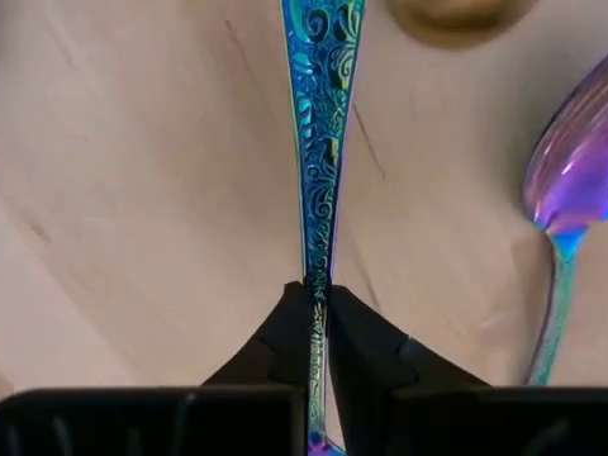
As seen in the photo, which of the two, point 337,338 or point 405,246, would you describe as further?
point 405,246

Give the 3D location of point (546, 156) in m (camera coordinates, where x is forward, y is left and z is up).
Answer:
(0.114, -0.066, 0.019)

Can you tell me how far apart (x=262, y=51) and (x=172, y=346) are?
0.327ft

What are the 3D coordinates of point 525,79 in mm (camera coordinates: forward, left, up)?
(112, -59, 40)

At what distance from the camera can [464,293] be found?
0.139 m

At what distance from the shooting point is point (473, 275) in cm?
13.6

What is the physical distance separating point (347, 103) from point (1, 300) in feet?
0.417

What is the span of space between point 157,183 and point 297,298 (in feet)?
0.178

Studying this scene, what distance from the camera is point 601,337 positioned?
150 millimetres

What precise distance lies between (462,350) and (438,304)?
0.075ft

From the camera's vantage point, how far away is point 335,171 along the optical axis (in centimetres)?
8.6

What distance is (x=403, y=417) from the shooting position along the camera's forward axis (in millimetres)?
60

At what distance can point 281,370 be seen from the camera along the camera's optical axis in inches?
2.45

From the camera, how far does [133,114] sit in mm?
109

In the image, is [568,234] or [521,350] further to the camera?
[521,350]

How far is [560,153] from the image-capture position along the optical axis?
11.1 cm

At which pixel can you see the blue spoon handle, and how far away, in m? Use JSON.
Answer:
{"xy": [321, 127], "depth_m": 0.083}

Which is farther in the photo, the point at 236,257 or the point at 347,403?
the point at 236,257
